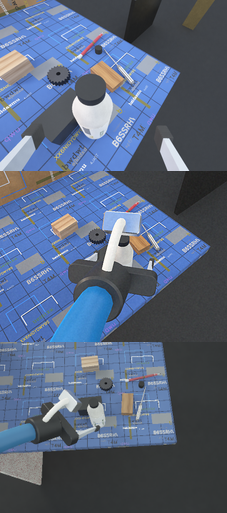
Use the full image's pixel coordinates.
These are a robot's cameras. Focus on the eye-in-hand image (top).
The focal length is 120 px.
**How much distance separates the camera from the gear located at column 60, row 78?**
287 millimeters.

**Estimate depth: the screwdriver located at column 123, row 71.**
325 millimeters.

**Tell me how far into the scene the cap located at column 98, row 49 sits, measured from the camera.**
349 millimeters.

**The bottle located at column 94, row 114 closer than the pen located at column 90, row 46? Return a boolean.**
True

**the block located at column 107, row 75 further than 730 millimeters from cam
Return a boolean.**
False

**Would the spot at column 17, row 9 be more than 800 millimeters from the camera in this shot? Return a boolean.**
False

